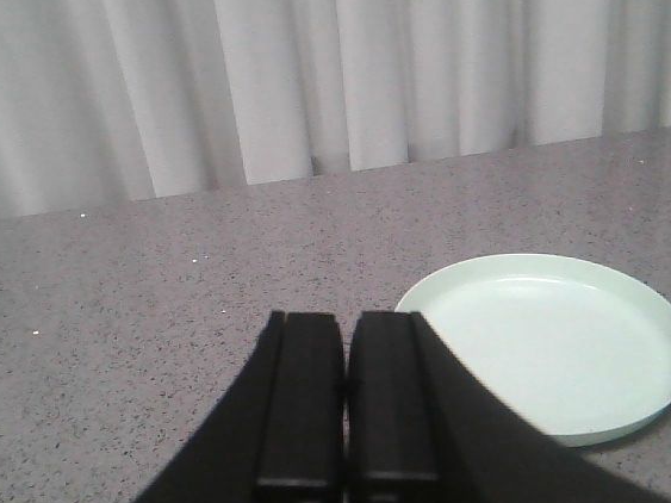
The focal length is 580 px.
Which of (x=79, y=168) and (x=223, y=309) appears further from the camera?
(x=79, y=168)

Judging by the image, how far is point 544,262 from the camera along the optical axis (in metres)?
0.45

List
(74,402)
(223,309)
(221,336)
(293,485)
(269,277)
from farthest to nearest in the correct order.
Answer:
(269,277) > (223,309) > (221,336) > (74,402) > (293,485)

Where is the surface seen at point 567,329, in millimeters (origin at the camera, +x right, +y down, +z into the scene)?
(158, 53, 399)

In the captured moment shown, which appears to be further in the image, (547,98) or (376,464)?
(547,98)

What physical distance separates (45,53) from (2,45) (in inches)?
1.69

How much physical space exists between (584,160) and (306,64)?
13.43 inches

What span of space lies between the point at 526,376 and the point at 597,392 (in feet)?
0.13

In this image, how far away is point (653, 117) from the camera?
0.73 m

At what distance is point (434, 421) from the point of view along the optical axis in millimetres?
83

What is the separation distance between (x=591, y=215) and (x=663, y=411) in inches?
9.84

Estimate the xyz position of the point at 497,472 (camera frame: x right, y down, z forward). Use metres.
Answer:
(0.018, 0.024, 0.066)

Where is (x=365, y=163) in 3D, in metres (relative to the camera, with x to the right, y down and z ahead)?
(0.037, -0.109, 0.721)

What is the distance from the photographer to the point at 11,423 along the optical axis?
40.2cm

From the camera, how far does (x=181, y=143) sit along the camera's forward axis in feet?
2.34

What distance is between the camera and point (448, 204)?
0.60m

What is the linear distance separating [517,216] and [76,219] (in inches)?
19.71

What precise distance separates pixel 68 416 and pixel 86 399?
16 millimetres

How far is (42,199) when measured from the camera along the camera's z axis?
0.74m

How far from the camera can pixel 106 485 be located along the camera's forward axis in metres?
0.34

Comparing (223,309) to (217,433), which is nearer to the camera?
(217,433)

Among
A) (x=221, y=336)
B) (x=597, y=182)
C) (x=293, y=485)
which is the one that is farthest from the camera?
(x=597, y=182)

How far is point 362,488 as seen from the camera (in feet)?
0.25
